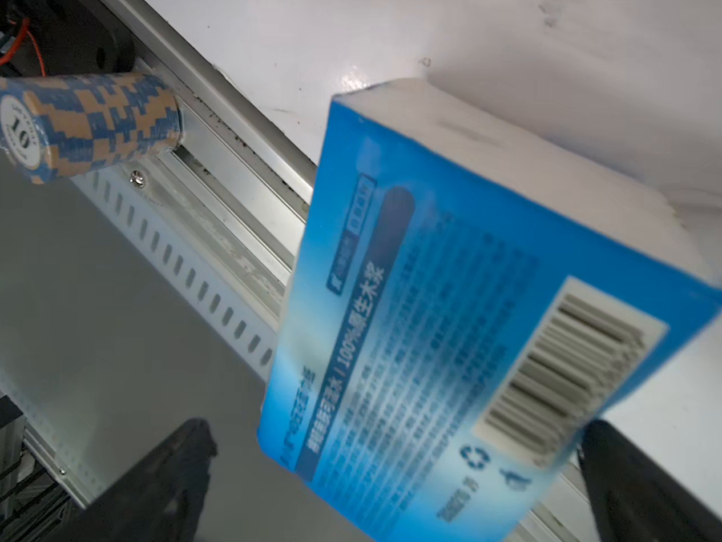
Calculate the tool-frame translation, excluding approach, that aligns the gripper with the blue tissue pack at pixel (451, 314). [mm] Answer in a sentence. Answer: To center the blue tissue pack at pixel (451, 314) on the tool axis, the gripper moves 13 mm right and 30 mm up.
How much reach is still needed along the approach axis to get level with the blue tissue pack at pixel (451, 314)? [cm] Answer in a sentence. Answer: The forward distance from the fingertips along the gripper's pointing direction to the blue tissue pack at pixel (451, 314) is 1.0 cm.
